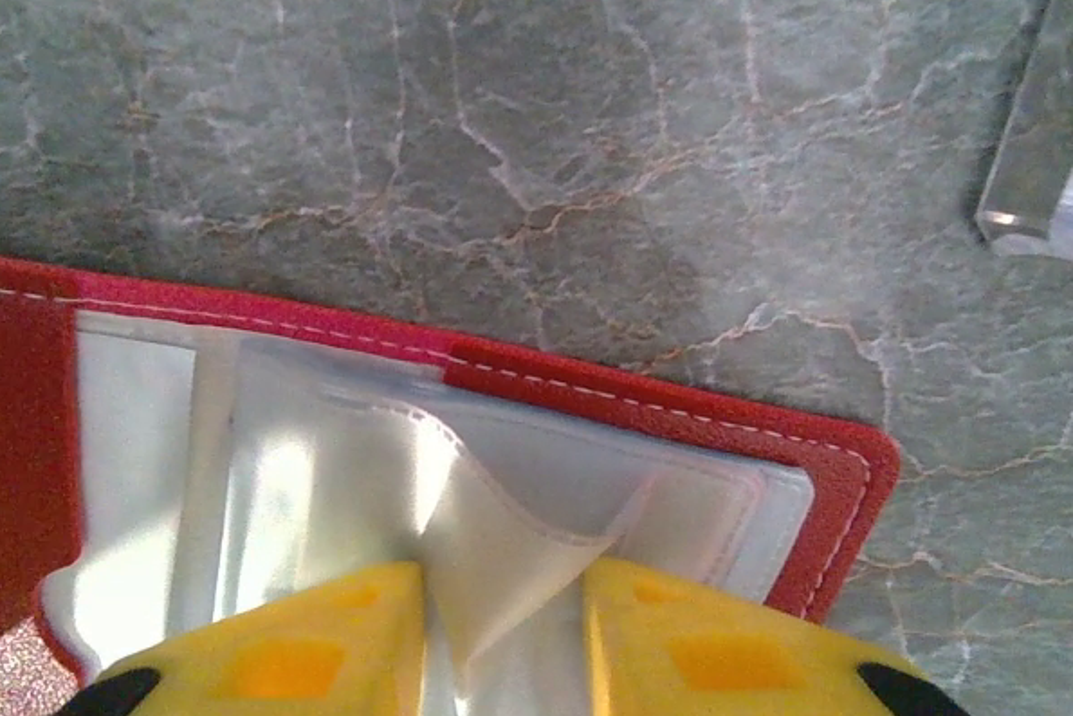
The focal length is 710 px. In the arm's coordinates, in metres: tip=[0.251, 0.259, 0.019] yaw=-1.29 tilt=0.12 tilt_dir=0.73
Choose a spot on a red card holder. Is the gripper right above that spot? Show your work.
Red card holder: at (0, 511)
Spot straight below the gripper: (506, 589)
Error right in the image ≈ -0.065 m
Error up in the image ≈ 0.013 m
Image right, in the arm's axes = (cos(yaw), sin(yaw)) = (cos(-1.29), sin(-1.29)) = (0.277, -0.961)
Image up, in the arm's axes = (-sin(yaw), cos(yaw)) = (0.961, 0.277)
Move = error right * image right + error up * image up = -0.065 * (0.277, -0.961) + 0.013 * (0.961, 0.277) = (-0.006, 0.066) m
New position = tip + move = (0.251, 0.259) + (-0.006, 0.066) = (0.245, 0.325) m
Distance to move = sqrt((-0.006)^2 + 0.066^2) = 0.066 m
Lined up (within 0.02 m)? 0.066 >= 0.02, so no
